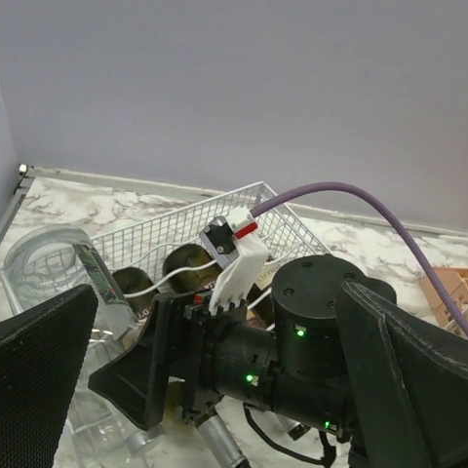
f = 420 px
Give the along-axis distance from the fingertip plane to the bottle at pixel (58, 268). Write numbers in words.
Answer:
eighteen centimetres
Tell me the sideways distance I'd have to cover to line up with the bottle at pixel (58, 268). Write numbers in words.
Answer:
seventeen centimetres to the left
